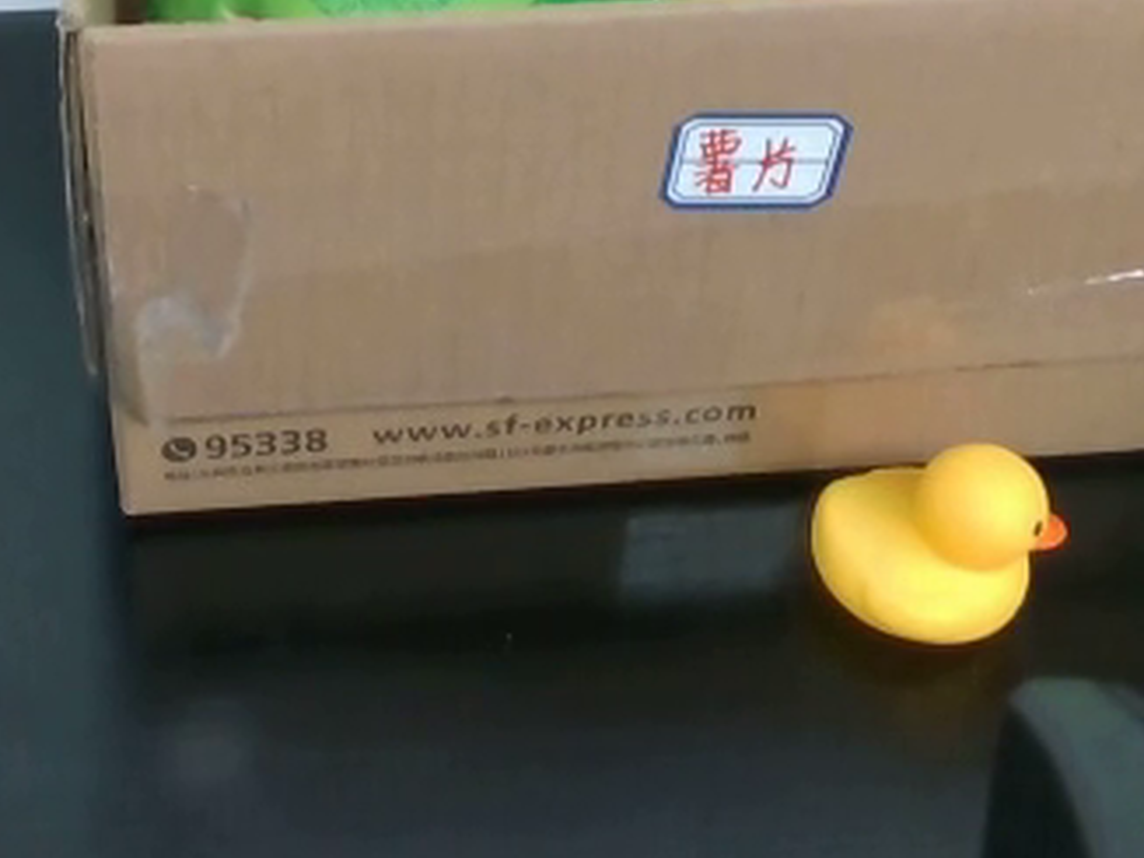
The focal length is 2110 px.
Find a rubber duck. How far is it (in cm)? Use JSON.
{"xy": [921, 551], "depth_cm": 49.3}
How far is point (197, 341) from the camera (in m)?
0.470
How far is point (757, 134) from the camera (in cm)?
44.4
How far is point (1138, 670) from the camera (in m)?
0.490
